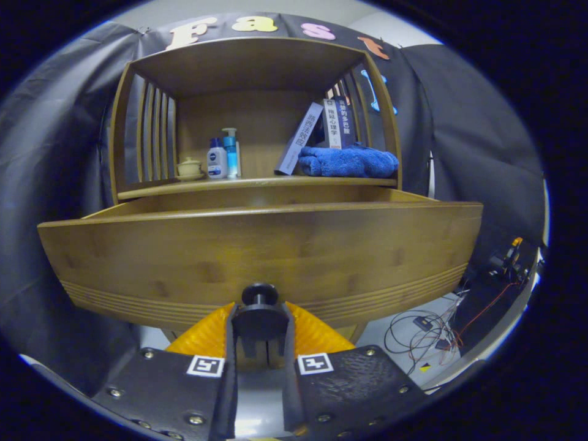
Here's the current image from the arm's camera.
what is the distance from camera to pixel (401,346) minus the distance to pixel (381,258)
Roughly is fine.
around 47 cm
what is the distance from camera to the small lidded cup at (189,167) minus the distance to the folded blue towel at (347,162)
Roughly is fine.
around 17 cm
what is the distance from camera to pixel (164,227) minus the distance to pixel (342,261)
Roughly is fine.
around -3 cm
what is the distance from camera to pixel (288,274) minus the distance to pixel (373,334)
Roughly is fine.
around -61 cm
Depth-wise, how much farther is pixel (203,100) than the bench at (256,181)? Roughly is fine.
around 21 cm
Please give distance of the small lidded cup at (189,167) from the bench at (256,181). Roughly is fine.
around 31 cm
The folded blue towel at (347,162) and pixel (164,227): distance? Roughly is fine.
around 30 cm
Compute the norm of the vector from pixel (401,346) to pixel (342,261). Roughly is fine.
around 91 cm
